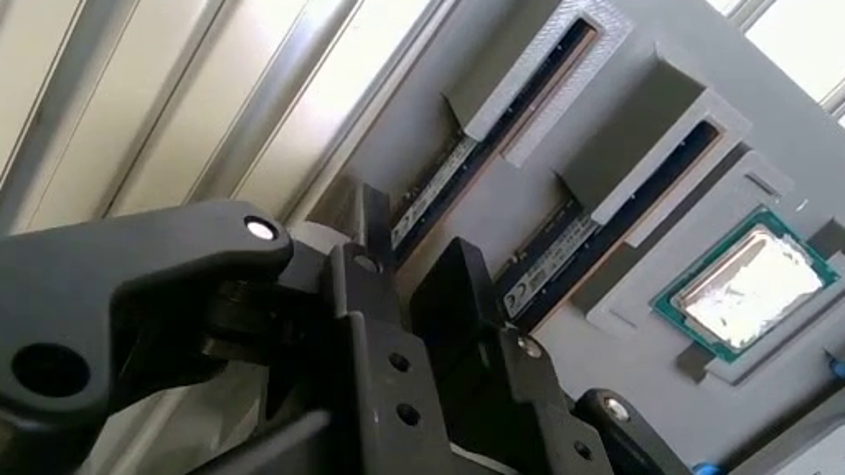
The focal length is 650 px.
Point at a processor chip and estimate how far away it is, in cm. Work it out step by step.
Pixel: (761, 274)
Edge pixels: (689, 336), (801, 241)
Size in pixels = sqrt((801 - 689)^2 + (336 - 241)^2) = 147 px
Physical size ≈ 3.7 cm
Distance = focal length * physical size / size in pixels = 650 * 3.7 / 147 = 16.4 cm
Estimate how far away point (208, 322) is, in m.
0.11
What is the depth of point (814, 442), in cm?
20.2
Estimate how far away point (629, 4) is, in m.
0.14
